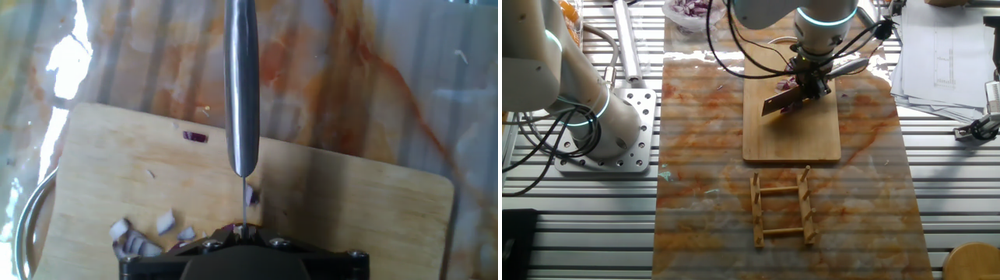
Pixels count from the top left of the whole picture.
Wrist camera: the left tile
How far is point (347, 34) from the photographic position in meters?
0.326

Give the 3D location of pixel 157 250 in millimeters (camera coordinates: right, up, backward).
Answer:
(-77, -94, -290)

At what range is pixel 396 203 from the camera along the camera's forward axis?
0.297m

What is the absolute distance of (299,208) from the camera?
0.297 metres

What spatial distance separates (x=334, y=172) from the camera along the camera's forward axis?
299 millimetres

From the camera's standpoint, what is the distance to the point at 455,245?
1.017 feet

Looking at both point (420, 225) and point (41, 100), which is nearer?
point (420, 225)

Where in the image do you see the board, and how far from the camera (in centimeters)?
(366, 225), 29.6 centimeters

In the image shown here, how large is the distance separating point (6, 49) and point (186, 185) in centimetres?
21.4

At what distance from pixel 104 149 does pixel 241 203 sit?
0.125m

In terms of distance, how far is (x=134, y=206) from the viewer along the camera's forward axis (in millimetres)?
297

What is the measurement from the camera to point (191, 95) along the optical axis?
0.323 metres

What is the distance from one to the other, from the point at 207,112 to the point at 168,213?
9.4 cm

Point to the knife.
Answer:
(242,85)

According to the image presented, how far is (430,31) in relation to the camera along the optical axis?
1.069 ft

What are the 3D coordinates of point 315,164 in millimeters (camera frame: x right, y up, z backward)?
(55, -24, -300)

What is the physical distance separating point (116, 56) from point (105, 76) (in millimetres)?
21

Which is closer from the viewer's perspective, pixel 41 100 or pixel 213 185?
pixel 213 185

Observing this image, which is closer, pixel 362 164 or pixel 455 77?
pixel 362 164
